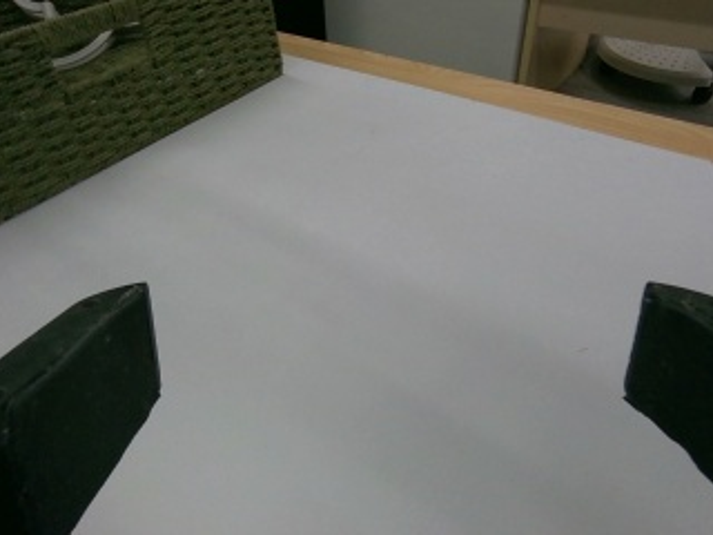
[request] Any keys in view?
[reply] no
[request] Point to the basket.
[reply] x=76, y=112
